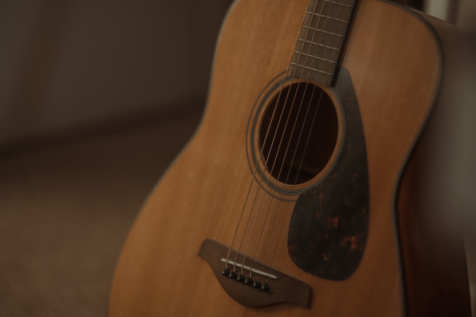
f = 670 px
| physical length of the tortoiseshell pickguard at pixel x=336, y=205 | 22.8cm |
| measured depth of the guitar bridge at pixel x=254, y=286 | 79.6cm |
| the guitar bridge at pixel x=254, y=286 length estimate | 14.2cm |
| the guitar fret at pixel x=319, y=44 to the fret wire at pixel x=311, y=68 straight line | 2.9cm |
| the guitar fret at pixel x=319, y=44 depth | 76.9cm |
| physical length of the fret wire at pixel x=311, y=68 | 5.0cm |
